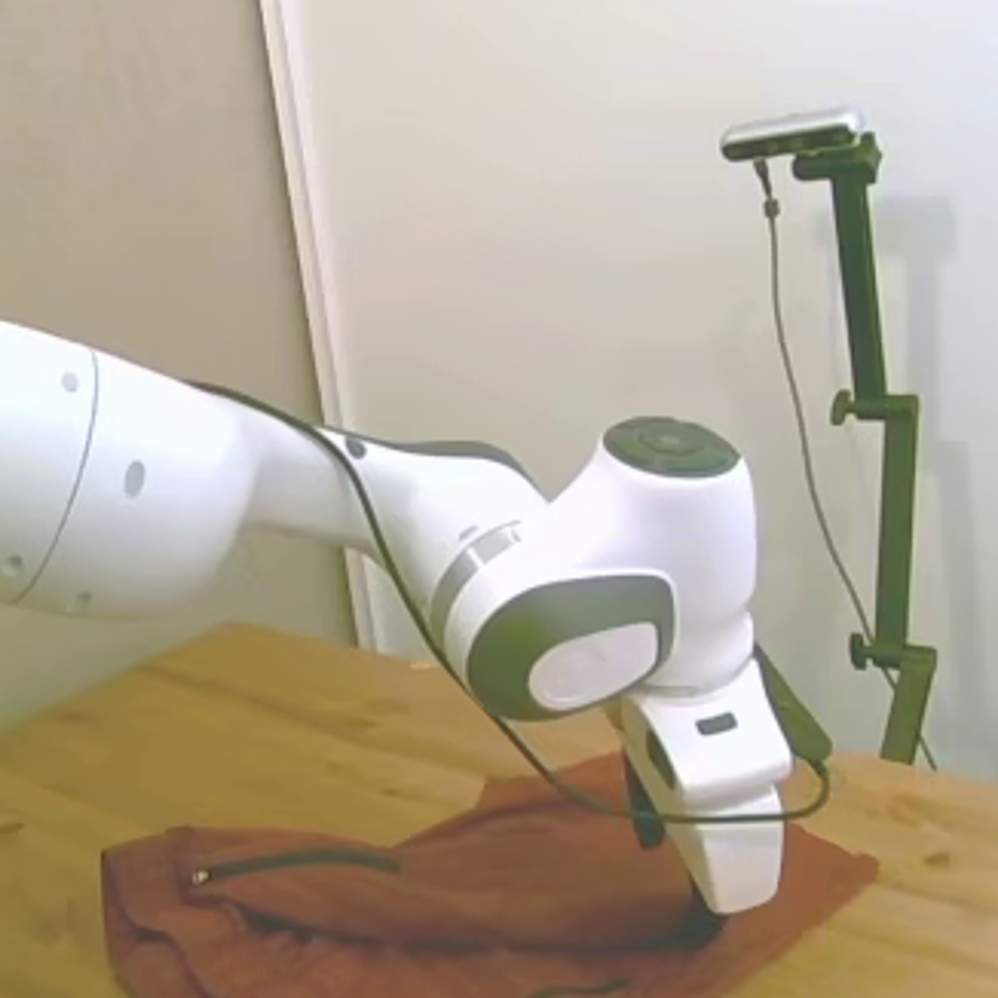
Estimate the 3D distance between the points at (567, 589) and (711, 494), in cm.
8.5
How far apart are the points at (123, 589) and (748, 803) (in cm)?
35.5
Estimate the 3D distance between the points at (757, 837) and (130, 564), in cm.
36.8
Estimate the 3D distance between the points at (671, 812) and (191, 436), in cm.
38.6
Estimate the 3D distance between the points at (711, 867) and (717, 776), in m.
0.05
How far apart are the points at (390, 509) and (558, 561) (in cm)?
11.4
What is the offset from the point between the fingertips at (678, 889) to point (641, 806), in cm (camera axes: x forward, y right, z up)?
1.2, -2.2, 5.1
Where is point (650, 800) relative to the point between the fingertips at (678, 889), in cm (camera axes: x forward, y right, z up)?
1.1, -1.6, 5.6
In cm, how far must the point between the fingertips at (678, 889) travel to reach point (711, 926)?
5.9
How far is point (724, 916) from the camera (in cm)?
72.5
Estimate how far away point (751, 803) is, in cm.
62.9
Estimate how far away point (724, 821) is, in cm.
62.6
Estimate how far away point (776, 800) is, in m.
0.63
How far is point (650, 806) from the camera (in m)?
0.80
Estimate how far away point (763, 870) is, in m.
0.64
